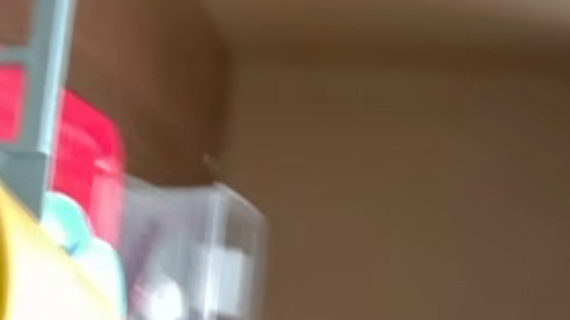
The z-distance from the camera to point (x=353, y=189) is 107.4 cm.
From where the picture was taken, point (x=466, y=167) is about 106.2 cm away.
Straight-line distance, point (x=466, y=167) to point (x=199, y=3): 48.2 cm.
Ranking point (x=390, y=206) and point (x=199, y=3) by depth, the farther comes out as point (x=390, y=206).
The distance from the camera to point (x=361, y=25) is 92.2 cm.
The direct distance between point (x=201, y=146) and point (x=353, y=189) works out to 27.5 cm.
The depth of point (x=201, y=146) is 92.3 cm.
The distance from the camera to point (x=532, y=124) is 106.0 cm.
